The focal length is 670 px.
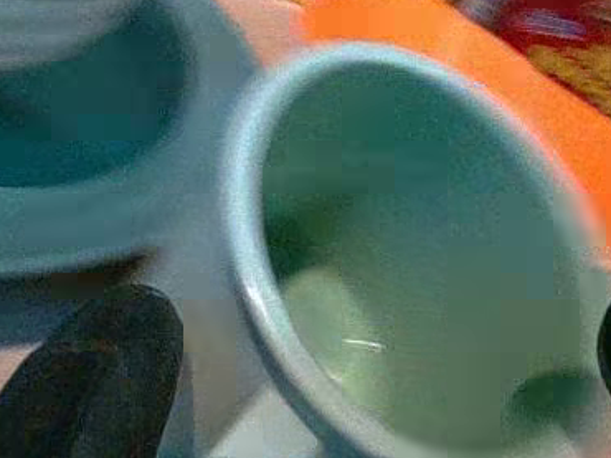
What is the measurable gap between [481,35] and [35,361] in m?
0.326

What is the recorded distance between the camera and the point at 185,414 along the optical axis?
9.5 cm

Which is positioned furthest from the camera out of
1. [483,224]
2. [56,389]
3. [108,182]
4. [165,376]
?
[108,182]

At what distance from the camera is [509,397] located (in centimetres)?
11.6

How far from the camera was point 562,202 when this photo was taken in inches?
5.08

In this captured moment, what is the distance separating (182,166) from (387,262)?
0.275 ft

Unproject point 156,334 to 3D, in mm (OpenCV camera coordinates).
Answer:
(-19, 14, 87)

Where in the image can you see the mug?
(428,265)

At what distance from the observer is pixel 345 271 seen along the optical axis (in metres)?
0.158

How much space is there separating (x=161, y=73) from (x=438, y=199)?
0.146 meters

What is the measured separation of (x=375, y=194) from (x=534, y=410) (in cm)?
5.8

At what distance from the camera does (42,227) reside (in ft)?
0.563

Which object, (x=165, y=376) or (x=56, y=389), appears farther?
(x=165, y=376)

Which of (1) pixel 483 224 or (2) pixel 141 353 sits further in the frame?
(1) pixel 483 224

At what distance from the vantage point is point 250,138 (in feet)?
0.339

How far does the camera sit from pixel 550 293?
12.4 cm

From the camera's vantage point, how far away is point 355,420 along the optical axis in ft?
0.281

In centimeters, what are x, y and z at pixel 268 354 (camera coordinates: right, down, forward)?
(-0.5, 1.7, 8.9)
